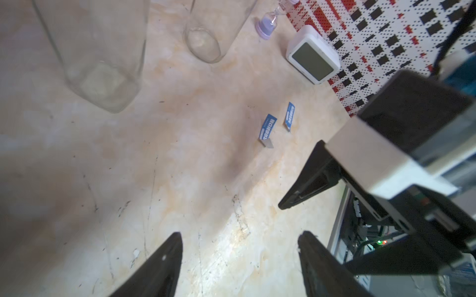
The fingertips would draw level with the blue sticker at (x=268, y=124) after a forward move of 245 millimeters.
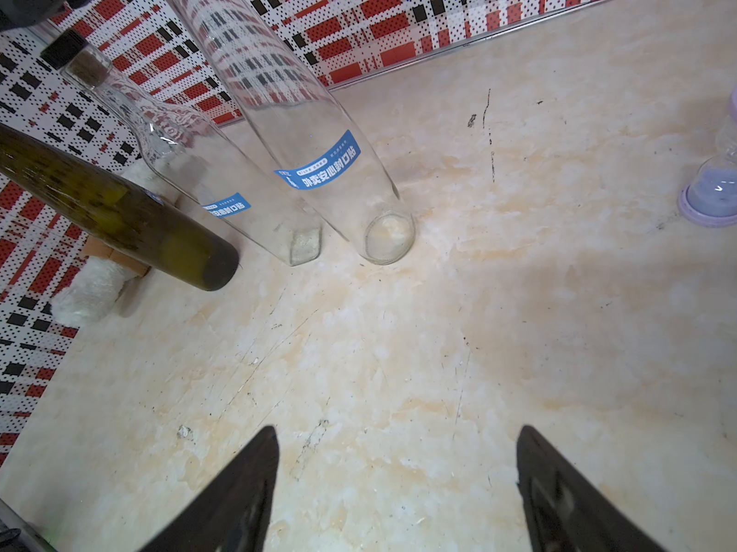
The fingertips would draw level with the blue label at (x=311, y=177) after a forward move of 183 millimeters.
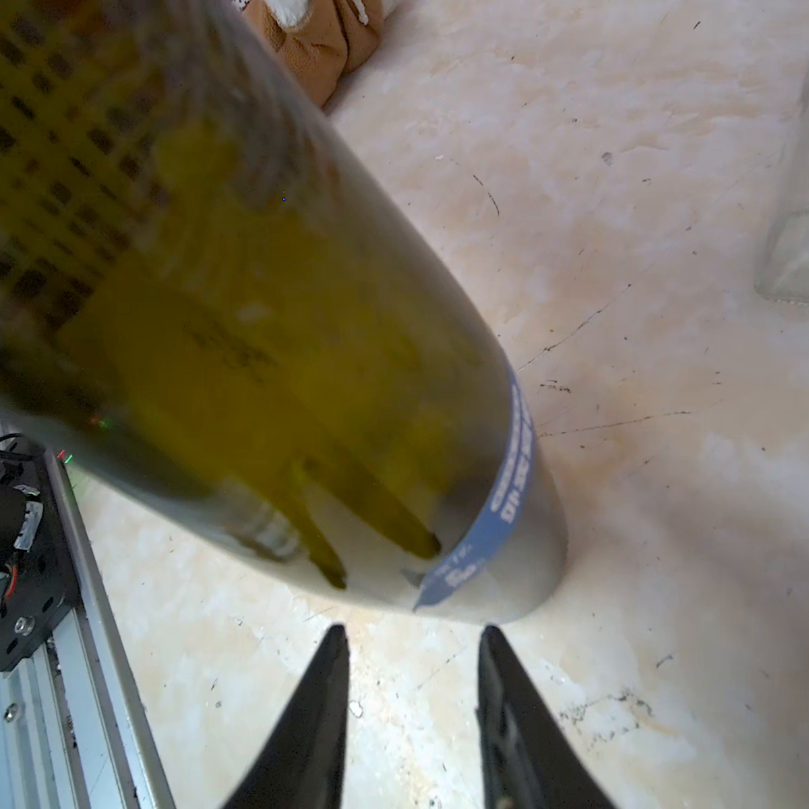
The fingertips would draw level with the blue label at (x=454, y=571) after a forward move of 9 millimeters.
